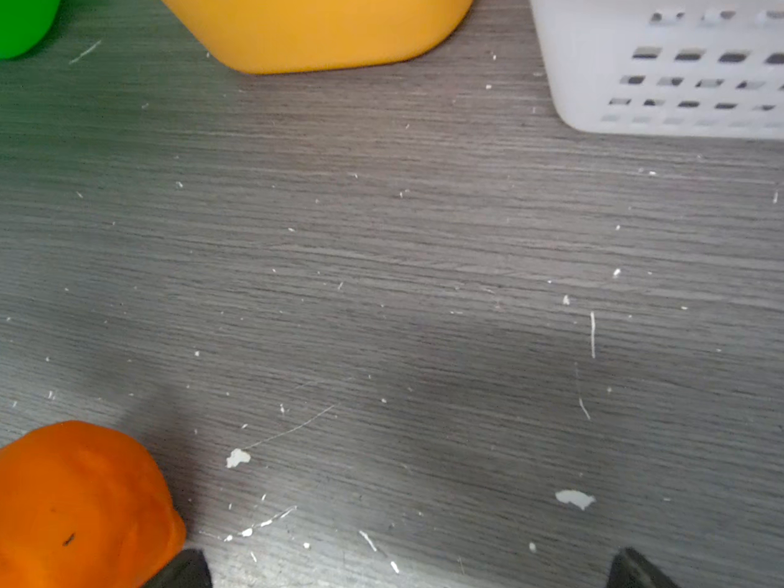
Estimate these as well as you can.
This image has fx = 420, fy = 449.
Input: Work out how far the gripper fingertips are from the small yellow tub at (319,24).
A: 4.6 in
B: 11.6 in
C: 7.3 in
D: 18.3 in
Output: C
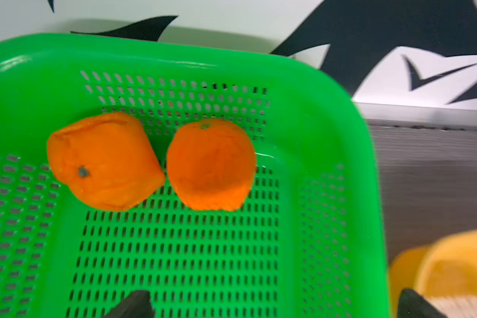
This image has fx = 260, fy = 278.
Input: Work out how far the gripper fingertips are from the green basket at (326,195).
A: 8.4 in
B: 4.1 in
Output: B
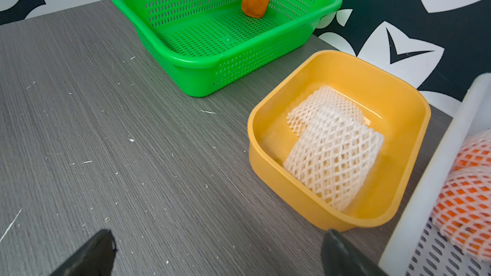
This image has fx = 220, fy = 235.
Input: Work out how far the gripper fingertips are from the yellow tub at (263,162).
A: 3.9 in
B: 5.8 in
C: 8.8 in
Output: B
